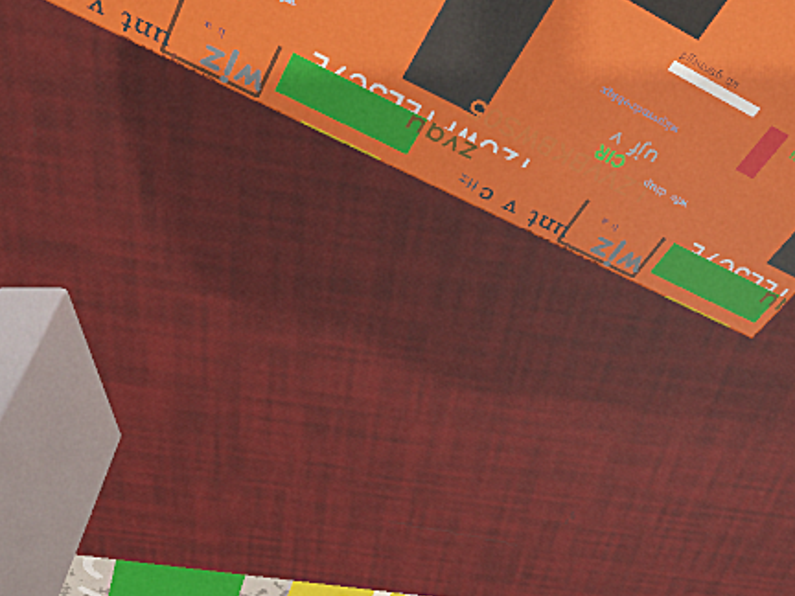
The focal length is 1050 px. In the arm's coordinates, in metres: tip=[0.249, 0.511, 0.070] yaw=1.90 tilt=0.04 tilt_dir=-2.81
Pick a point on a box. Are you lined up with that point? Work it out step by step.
Box: pixel (549, 17)
Spot straight below the gripper: (523, 76)
Offset right in the picture: about 0.004 m
Offset up in the picture: about 0.010 m
Picture right, in the arm's axes = (cos(yaw), sin(yaw)) = (cos(1.90), sin(1.90)) = (-0.323, 0.946)
Picture up, in the arm's axes = (-sin(yaw), cos(yaw)) = (-0.946, -0.323)
Move = offset right * picture right + offset up * picture up = 0.004 * (-0.323, 0.946) + 0.010 * (-0.946, -0.323) = (-0.011, 0.001) m
Target = tip + move = (0.249, 0.511) + (-0.011, 0.001) = (0.238, 0.512) m
Length of the move = sqrt((-0.011)^2 + 0.001^2) = 0.011 m
Lined up (within 0.02 m)? 0.011 < 0.02, so yes
